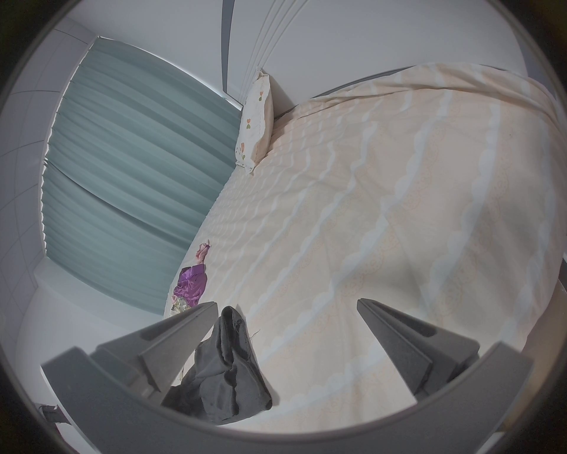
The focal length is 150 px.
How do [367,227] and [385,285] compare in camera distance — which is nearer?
[385,285]

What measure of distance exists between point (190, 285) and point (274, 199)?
441 mm

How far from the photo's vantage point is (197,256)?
653 millimetres

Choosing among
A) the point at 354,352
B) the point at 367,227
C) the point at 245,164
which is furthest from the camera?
the point at 245,164

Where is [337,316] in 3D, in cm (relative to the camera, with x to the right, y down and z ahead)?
(5.3, 8.8, 13.4)

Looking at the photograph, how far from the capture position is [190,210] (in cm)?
151.9

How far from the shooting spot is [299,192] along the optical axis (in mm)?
289

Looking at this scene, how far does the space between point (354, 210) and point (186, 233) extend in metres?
1.892

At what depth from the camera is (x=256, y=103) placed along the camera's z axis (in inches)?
20.14

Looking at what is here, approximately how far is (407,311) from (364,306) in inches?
2.15

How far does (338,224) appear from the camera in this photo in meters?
0.184

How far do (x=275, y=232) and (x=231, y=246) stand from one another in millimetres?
204

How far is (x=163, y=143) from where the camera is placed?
44.18 inches

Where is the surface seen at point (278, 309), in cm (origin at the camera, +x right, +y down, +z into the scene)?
(-0.7, 11.6, 20.1)

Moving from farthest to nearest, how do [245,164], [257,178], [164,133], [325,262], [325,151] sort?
[164,133] > [245,164] > [257,178] > [325,151] > [325,262]

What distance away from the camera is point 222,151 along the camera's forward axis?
1.389 metres

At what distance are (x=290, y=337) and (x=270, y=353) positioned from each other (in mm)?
44

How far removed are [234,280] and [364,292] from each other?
29.0 centimetres

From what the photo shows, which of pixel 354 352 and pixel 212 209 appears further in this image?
pixel 212 209

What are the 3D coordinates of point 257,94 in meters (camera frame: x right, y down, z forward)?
(-0.105, -0.539, 0.497)

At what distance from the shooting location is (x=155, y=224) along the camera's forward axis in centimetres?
142.2

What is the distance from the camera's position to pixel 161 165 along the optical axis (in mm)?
1205

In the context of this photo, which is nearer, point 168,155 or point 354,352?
point 354,352
